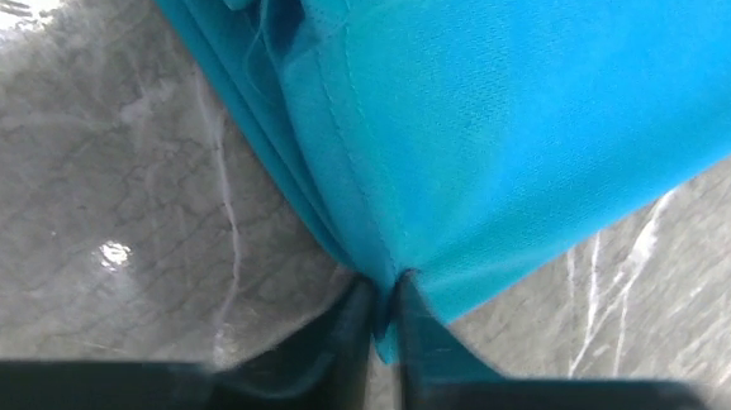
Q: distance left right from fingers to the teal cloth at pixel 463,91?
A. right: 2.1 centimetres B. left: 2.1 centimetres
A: A.
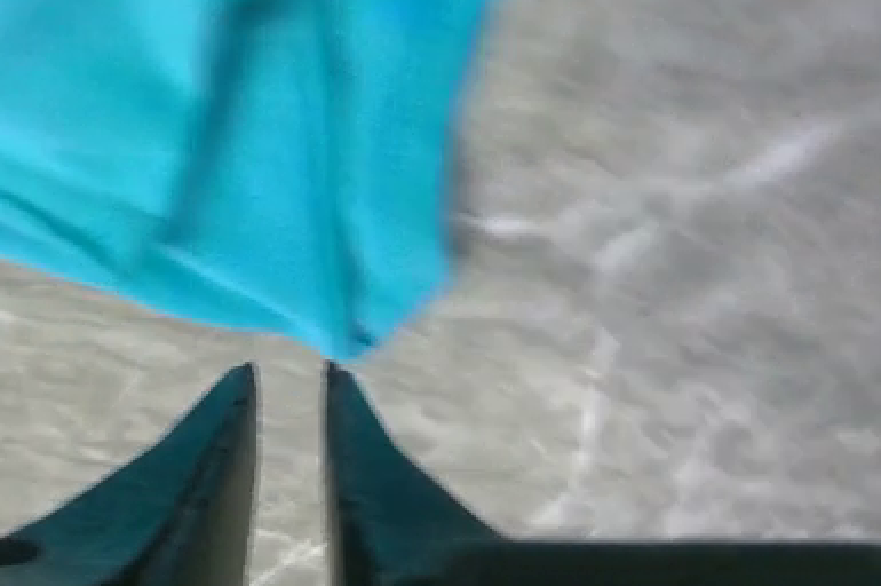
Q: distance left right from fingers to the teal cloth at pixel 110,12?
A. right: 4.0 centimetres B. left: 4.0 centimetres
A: B.
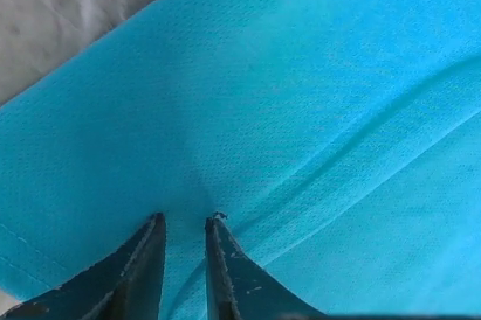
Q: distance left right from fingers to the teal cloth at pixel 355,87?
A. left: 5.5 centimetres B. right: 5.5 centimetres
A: B.
